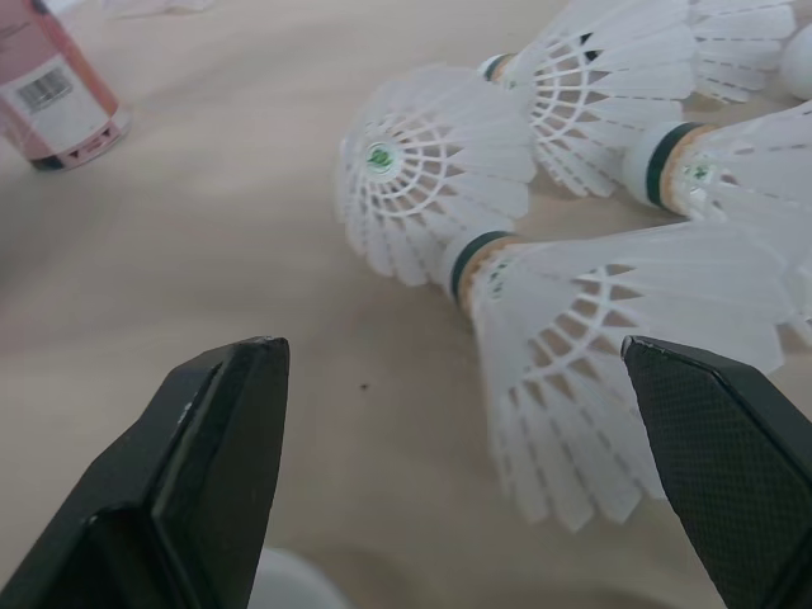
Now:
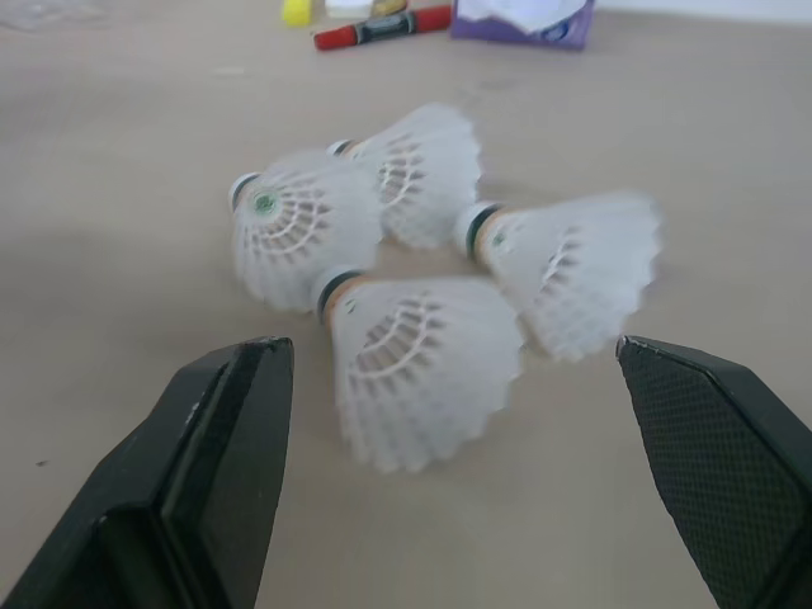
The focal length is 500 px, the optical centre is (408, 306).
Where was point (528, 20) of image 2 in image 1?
out of view
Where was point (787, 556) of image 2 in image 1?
on the gripper
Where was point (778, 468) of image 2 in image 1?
on the gripper
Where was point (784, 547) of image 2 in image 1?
on the gripper
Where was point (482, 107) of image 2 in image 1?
out of view
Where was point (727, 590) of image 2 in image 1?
on the gripper
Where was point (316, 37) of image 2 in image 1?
out of view
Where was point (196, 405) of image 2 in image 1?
on the gripper
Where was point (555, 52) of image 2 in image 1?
out of view
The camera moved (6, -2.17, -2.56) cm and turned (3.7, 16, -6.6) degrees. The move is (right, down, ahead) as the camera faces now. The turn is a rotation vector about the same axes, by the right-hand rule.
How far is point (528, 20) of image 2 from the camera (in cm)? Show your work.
Match in image 1: out of view, so can't triangulate
Depth by eye ≈ 42.4 cm
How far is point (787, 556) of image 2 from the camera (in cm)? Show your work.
Match in image 1: it moves with the camera, so can't triangulate
Depth by eye ≈ 6.0 cm
